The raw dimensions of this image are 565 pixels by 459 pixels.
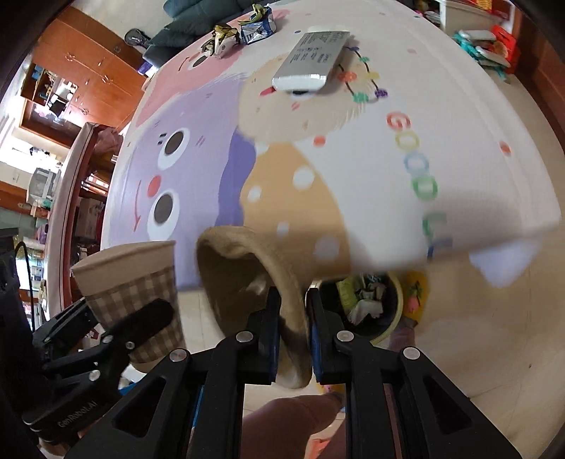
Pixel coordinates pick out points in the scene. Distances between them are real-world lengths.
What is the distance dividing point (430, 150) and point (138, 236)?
0.405 meters

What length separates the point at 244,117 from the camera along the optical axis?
24.1 centimetres

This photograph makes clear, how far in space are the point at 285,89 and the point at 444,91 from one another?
19.2 cm

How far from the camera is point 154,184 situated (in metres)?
0.292

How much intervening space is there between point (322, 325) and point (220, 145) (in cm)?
24.4

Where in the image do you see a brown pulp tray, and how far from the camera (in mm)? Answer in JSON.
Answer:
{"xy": [247, 272], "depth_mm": 167}

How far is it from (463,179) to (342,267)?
136 mm

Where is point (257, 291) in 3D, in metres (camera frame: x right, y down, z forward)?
(-0.027, 0.040, 0.169)

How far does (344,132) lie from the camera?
187 mm

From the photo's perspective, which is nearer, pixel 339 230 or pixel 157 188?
pixel 339 230

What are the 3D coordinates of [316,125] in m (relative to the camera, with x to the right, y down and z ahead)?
(0.026, -0.118, 0.200)

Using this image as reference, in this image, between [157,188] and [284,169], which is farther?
[157,188]

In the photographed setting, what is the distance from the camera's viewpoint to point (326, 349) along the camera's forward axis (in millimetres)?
72

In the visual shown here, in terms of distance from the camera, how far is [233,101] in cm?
26.1

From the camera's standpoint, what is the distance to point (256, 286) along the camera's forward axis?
0.554 feet

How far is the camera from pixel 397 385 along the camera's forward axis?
5.7 cm

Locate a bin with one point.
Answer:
(367, 303)

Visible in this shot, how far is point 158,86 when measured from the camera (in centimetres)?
42.7
